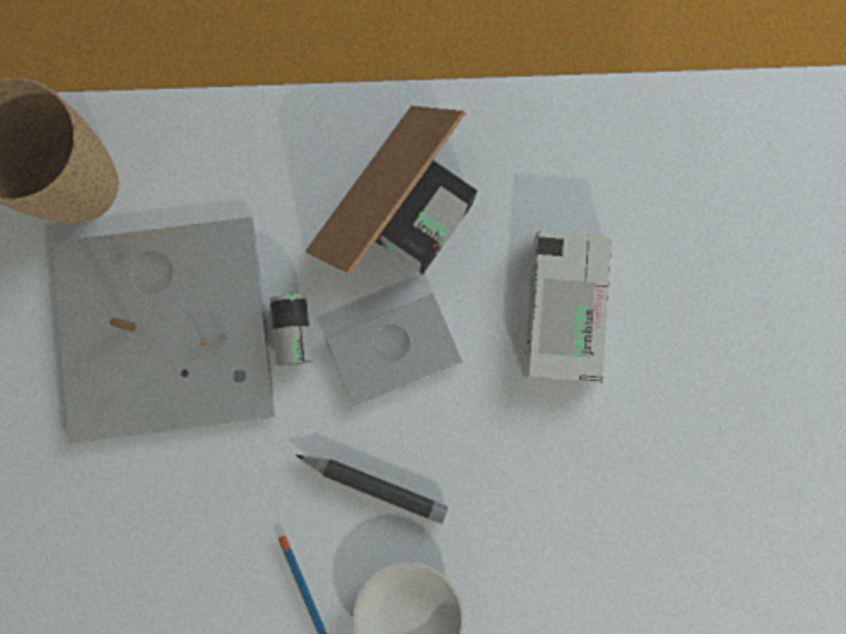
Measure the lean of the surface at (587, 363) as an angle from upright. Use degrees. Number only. 90
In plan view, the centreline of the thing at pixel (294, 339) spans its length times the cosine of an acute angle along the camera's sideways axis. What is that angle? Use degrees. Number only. 83
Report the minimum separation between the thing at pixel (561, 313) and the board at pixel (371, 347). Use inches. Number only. 2
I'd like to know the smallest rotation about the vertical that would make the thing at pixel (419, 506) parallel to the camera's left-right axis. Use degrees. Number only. 21
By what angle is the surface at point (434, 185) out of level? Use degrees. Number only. 0
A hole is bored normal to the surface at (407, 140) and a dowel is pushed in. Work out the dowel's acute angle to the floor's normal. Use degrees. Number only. 55
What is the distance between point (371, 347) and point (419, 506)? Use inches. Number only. 6
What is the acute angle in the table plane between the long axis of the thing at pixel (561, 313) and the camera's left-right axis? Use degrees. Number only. 85
